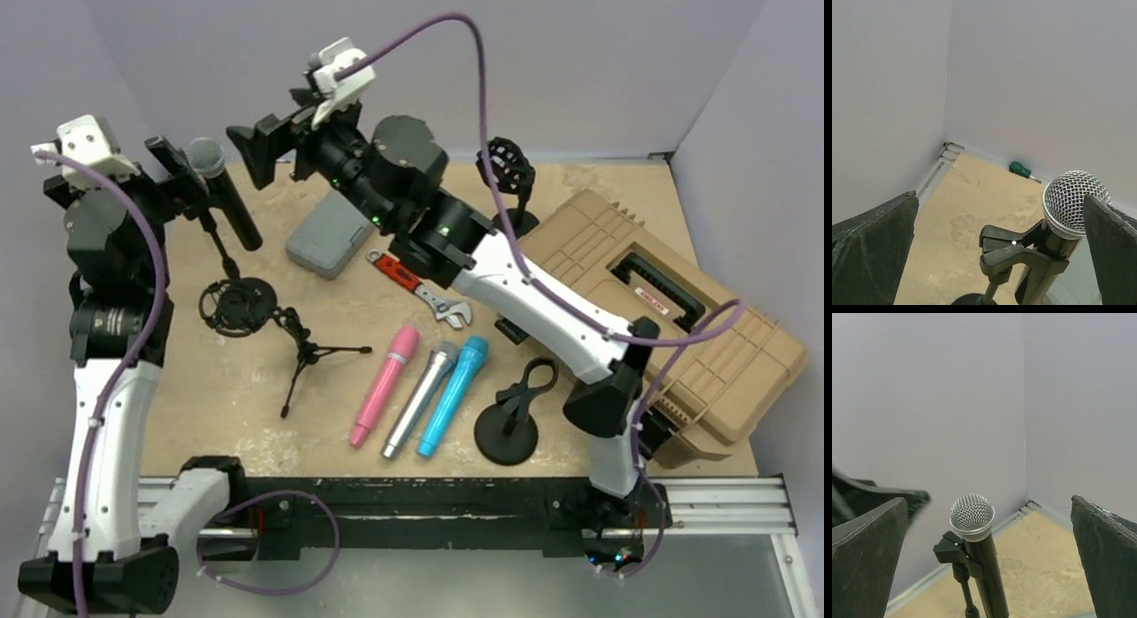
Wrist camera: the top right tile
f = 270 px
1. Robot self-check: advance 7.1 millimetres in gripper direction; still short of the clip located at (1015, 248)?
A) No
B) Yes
B
